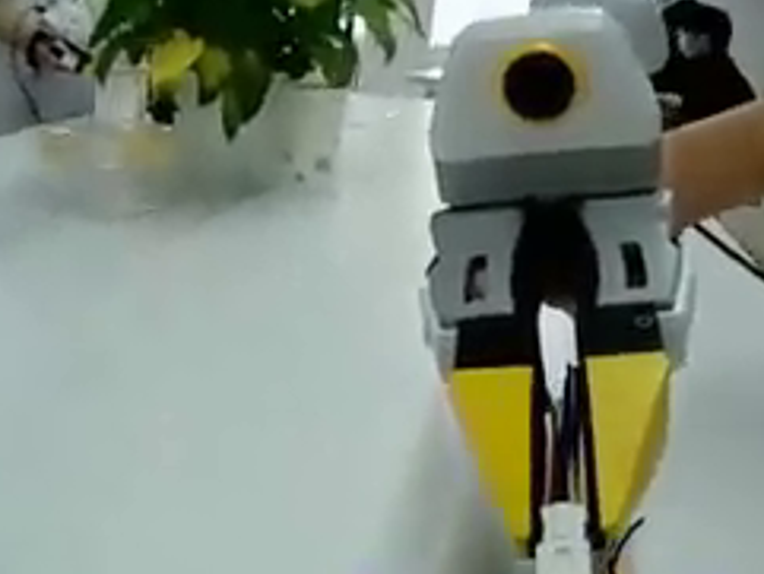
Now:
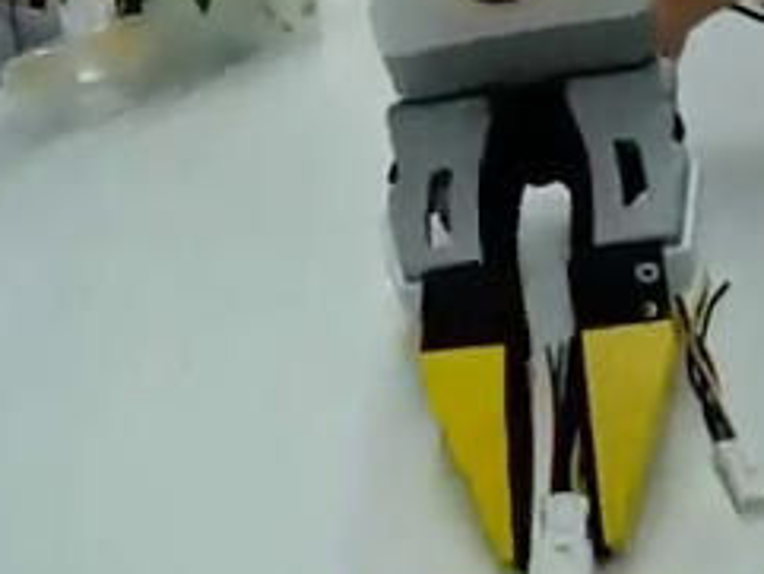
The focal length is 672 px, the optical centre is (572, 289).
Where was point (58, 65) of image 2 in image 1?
[85, 147]
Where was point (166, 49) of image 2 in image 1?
[190, 165]
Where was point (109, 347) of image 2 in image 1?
[121, 458]
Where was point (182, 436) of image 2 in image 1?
[185, 554]
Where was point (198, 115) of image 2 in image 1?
[210, 246]
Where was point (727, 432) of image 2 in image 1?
out of view
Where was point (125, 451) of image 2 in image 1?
[134, 554]
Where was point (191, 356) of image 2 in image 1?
[196, 488]
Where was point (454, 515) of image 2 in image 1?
out of view
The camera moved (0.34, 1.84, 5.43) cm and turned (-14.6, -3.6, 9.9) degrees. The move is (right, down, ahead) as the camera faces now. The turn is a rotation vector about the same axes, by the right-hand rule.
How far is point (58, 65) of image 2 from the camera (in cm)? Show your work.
Same point in image 1: (85, 147)
Lens distortion: too large to triangulate
Depth by eye: about 46.1 cm
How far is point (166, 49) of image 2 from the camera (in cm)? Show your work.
Same point in image 1: (190, 165)
Lens distortion: too large to triangulate
Depth by eye: about 51.8 cm
